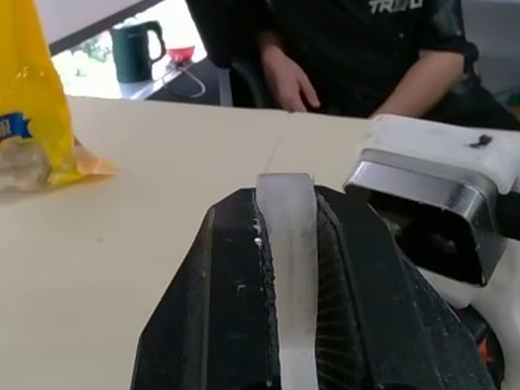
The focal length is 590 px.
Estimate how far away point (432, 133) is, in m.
0.168
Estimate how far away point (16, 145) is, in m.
0.543
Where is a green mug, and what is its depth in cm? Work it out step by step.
Pixel: (130, 39)
Edge pixels: (135, 26), (144, 80)
Size in the image = √((144 - 135)² + (80 - 26)²) = 55 px
True size ≈ 14.8 cm
Depth = focal length × true size / size in the image = 590 × 14.8 / 55 = 158.8 cm
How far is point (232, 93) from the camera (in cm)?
115.1
